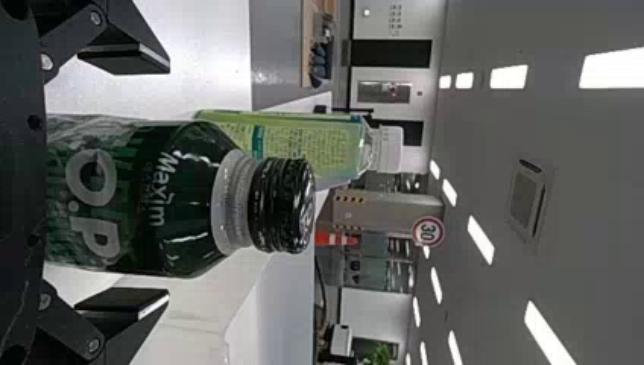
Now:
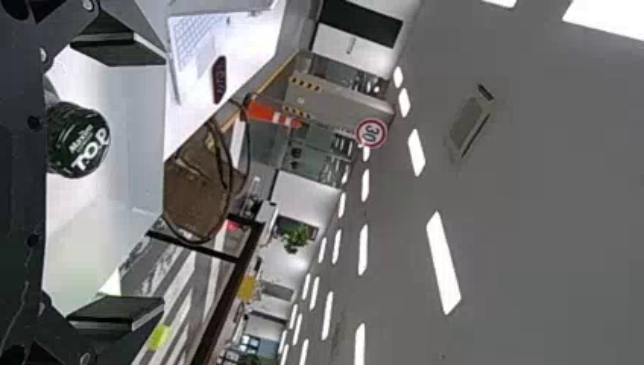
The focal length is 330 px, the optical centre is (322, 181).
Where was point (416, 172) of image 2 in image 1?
[488, 260]
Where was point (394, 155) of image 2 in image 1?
[457, 247]
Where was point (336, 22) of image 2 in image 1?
hidden
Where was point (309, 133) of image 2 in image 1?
[362, 243]
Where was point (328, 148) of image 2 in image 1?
[385, 253]
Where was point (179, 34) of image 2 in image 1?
hidden
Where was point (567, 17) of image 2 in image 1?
[583, 84]
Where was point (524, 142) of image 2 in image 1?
[597, 206]
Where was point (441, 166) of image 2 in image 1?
[513, 249]
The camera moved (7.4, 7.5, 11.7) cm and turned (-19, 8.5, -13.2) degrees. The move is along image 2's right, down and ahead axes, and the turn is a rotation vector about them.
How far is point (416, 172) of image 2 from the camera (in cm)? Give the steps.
Match in image 1: (488, 260)
Lens distortion: small
Without the rotation = (488, 260) rotated by (19, -8.5, 13.2) degrees = (418, 176)
Parallax in y = 176 − 172 = 4 px, too small to triangulate
Depth by eye ≈ 534.8 cm
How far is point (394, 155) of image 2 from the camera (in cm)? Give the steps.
Match in image 1: (457, 247)
Lens distortion: small
Without the rotation = (457, 247) rotated by (19, -8.5, 13.2) degrees = (395, 159)
Parallax in y = 159 − 155 = 4 px, too small to triangulate
Depth by eye ≈ 725.9 cm
